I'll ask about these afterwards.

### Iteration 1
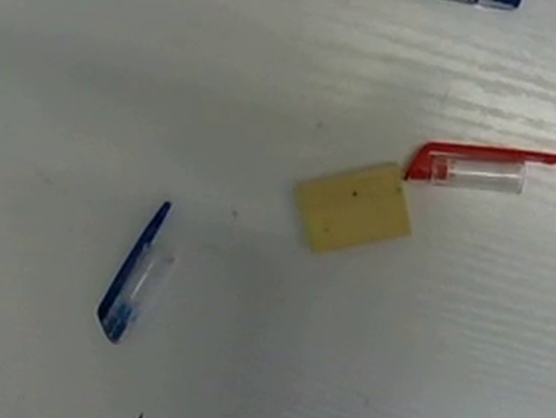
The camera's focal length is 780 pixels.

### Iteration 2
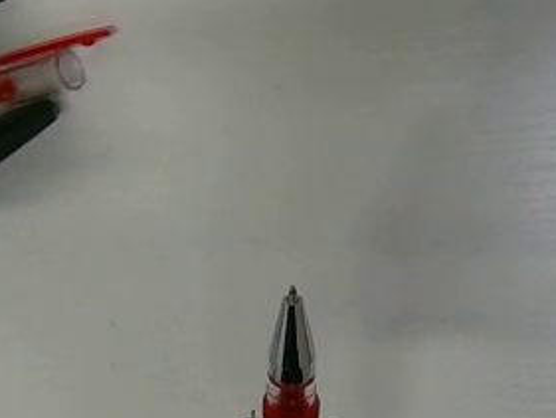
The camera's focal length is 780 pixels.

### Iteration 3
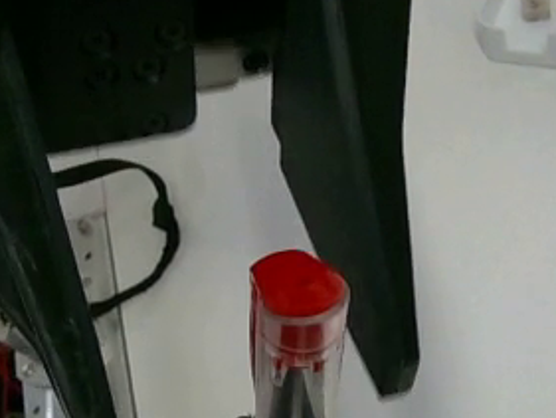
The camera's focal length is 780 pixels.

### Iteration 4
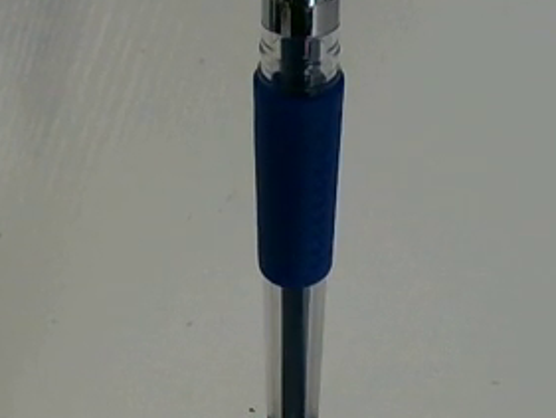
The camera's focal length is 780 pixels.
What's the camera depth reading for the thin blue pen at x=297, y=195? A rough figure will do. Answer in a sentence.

The z-distance from the camera to the thin blue pen at x=297, y=195 is 10 centimeters.

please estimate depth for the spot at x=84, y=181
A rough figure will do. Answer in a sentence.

The camera sees the spot at x=84, y=181 at a depth of 27 centimeters.

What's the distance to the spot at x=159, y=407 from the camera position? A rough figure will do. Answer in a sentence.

The camera sees the spot at x=159, y=407 at a depth of 36 centimeters.

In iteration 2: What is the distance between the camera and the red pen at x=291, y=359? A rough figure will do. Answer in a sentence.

Looking through the camera, the red pen at x=291, y=359 is about 13 centimeters away.

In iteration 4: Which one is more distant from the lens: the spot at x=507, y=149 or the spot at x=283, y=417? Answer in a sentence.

Out of the spot at x=507, y=149 and the spot at x=283, y=417, the one further from the camera is the spot at x=507, y=149.

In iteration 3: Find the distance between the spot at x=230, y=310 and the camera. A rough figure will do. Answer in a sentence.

Looking through the camera, the spot at x=230, y=310 is about 59 centimeters away.

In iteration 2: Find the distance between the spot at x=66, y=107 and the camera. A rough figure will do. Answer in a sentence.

The z-distance from the camera to the spot at x=66, y=107 is 23 centimeters.

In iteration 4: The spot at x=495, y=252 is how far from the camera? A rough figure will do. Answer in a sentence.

From where the picture was taken, the spot at x=495, y=252 is about 41 centimeters away.

